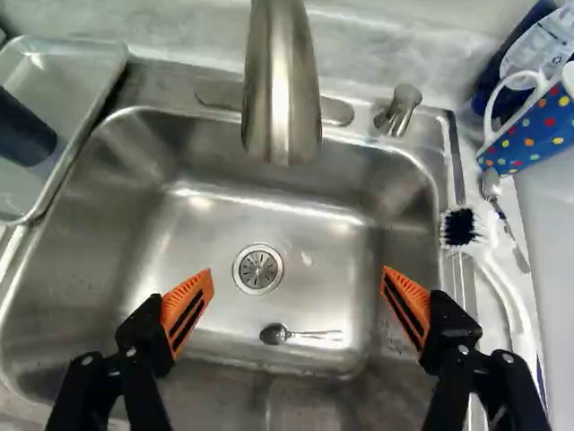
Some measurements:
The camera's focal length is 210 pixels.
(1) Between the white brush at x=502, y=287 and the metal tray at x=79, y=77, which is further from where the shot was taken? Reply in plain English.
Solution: Farther: the metal tray
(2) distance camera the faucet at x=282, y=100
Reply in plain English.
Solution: It's 11.6 cm away.
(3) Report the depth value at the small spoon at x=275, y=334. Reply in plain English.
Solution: Somewhere near 42.6 cm.
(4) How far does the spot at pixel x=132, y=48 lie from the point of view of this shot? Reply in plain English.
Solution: Maybe 36.8 cm.
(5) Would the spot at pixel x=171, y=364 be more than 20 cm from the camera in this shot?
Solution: nope
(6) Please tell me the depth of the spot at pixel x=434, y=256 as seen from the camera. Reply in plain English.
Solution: The depth is 29.7 cm.
